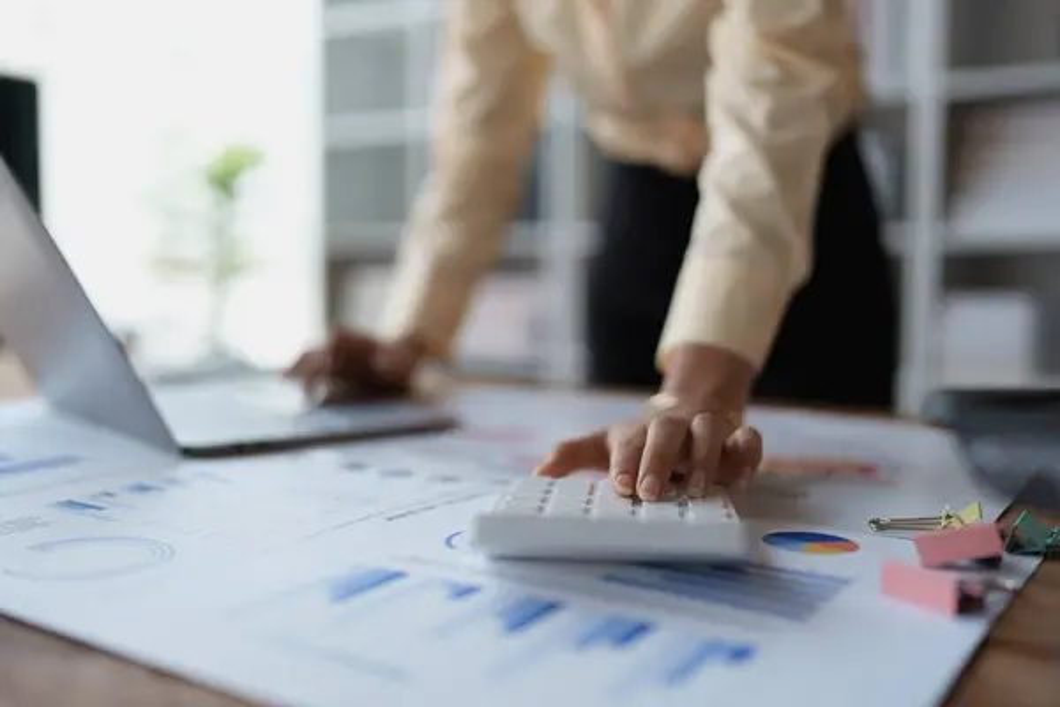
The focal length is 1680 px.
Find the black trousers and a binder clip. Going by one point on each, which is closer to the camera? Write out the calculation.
Black trousers: at (813, 322), depth: about 175.6 cm
Binder clip: at (937, 589), depth: about 78.2 cm
Comparison: 78.2 < 175.6
Closer: binder clip
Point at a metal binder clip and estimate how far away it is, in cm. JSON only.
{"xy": [912, 522], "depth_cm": 94.5}
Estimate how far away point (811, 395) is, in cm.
178.3
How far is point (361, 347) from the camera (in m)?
1.599
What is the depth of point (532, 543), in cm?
83.2
